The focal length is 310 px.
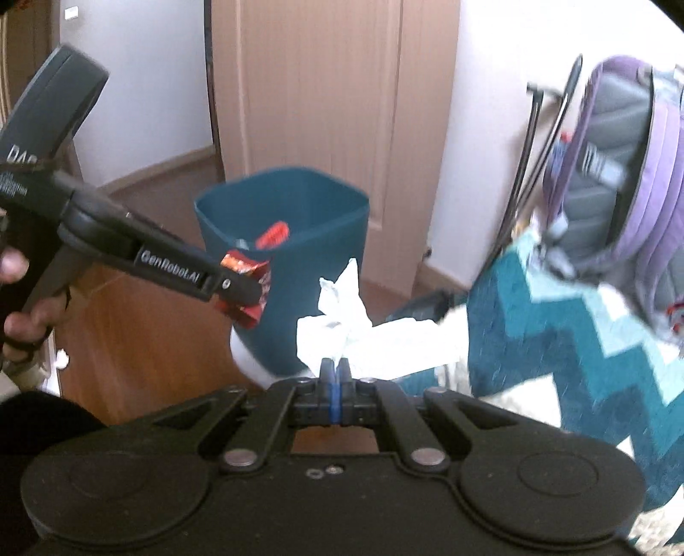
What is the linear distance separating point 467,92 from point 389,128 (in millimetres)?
226

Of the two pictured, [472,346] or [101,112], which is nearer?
[472,346]

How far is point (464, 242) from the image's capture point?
859 mm

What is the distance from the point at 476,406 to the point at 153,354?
946mm

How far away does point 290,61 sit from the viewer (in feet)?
2.340

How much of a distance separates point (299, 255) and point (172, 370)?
24.57 inches

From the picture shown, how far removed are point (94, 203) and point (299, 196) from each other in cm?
50.5

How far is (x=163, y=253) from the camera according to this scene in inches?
5.17

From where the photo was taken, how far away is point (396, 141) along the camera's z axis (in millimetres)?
716

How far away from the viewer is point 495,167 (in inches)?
26.68

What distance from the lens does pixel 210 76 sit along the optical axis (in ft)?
5.684

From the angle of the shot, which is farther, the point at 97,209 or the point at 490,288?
the point at 490,288

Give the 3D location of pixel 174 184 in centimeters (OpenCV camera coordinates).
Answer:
(-101.2, -67.1, 173.5)

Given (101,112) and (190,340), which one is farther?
(101,112)

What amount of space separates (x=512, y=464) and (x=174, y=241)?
0.154m

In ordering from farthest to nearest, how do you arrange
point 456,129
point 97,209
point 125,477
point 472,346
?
point 456,129 > point 472,346 > point 97,209 > point 125,477

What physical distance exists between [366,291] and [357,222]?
59.7 cm

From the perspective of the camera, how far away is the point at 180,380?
759 mm

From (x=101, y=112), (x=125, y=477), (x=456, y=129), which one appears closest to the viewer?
(x=125, y=477)

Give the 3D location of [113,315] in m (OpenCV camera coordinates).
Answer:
(-0.771, 0.083, 0.909)

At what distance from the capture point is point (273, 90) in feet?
2.625

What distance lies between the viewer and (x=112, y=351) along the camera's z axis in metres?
0.802

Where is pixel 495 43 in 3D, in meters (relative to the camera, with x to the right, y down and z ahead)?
(0.363, -0.564, 0.488)
